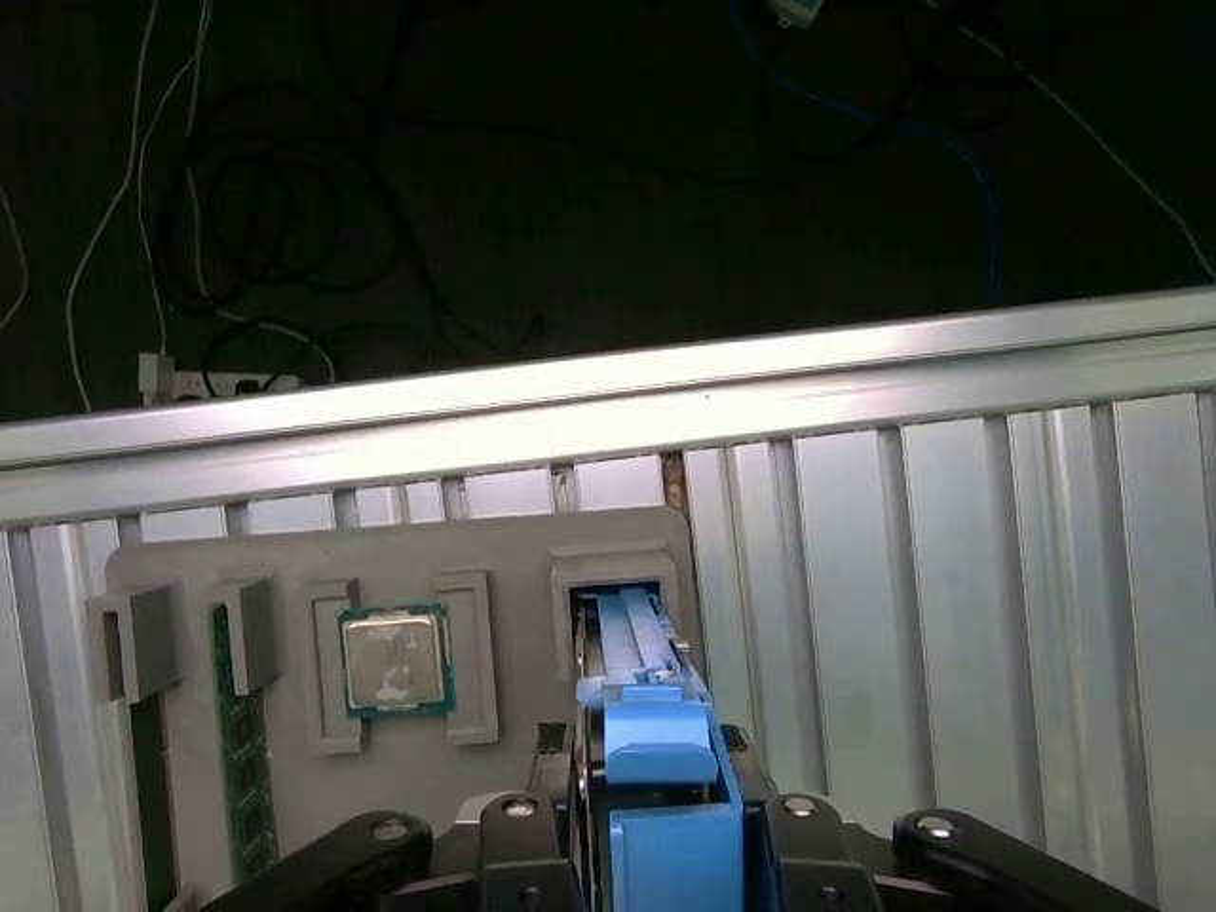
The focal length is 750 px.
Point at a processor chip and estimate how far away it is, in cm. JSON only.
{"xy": [394, 646], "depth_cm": 25.1}
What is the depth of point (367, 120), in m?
1.08
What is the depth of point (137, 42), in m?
1.09
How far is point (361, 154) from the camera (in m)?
1.09
